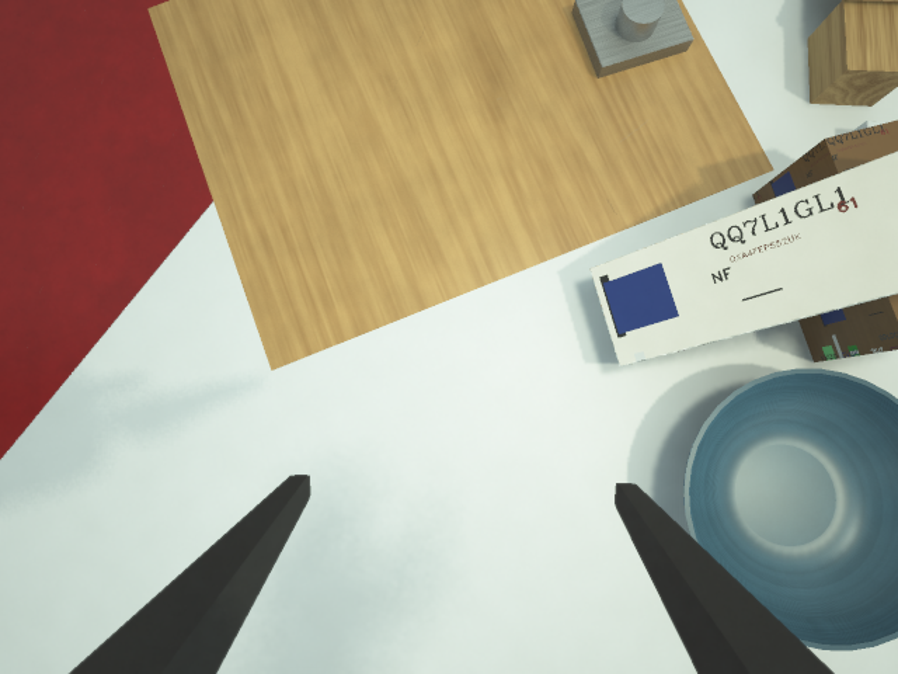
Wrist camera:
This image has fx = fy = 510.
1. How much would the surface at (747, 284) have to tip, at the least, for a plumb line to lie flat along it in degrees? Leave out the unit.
58
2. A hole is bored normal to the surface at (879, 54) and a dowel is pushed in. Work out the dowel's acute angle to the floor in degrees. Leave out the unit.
90
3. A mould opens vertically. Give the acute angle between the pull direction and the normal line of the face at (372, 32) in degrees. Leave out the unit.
0
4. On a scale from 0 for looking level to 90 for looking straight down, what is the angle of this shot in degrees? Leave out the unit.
81
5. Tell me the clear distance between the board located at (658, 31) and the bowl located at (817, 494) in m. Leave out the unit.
0.249
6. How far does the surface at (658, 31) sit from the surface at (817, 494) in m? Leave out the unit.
0.350
